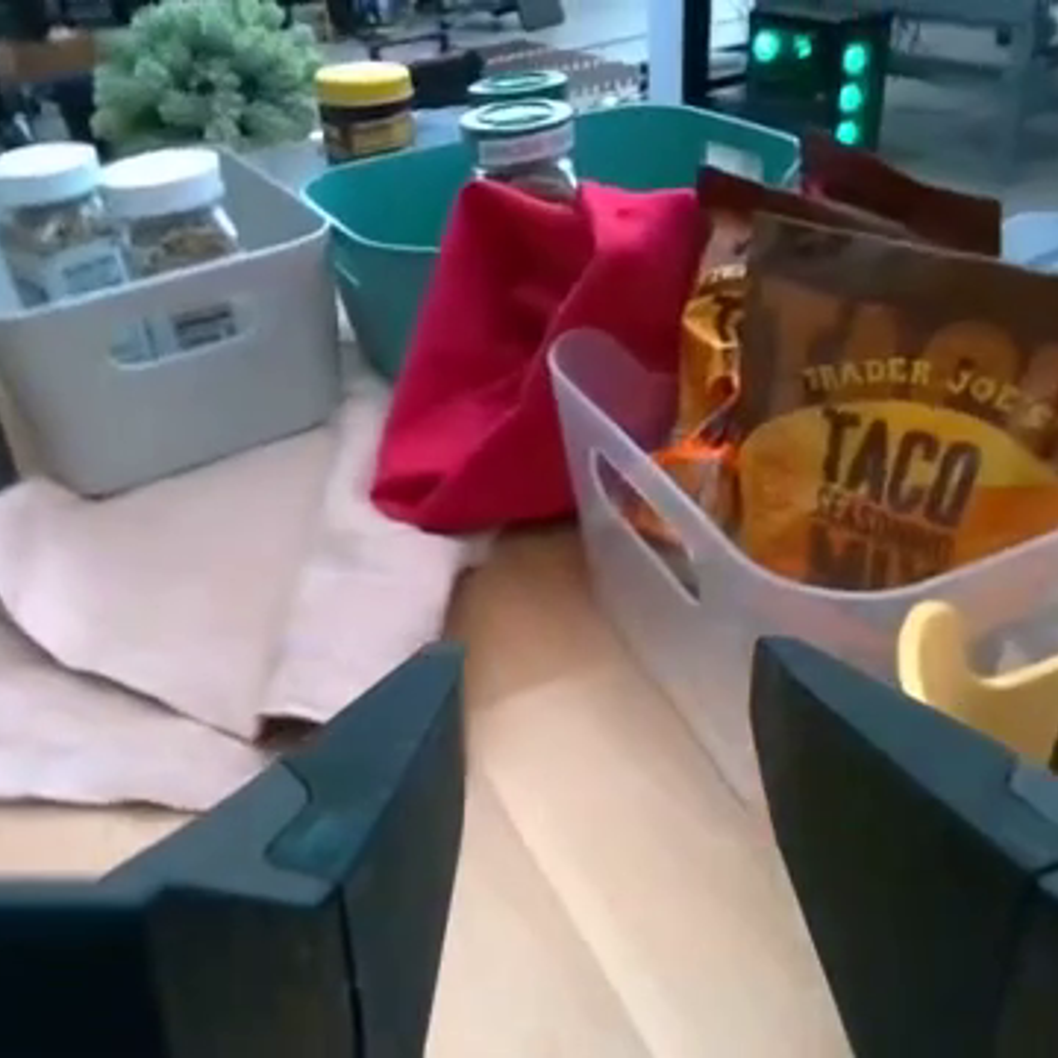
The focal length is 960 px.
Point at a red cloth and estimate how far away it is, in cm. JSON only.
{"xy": [548, 268], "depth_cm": 32.8}
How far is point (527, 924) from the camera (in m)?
0.222
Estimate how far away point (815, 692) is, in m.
0.089
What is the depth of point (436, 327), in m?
0.346
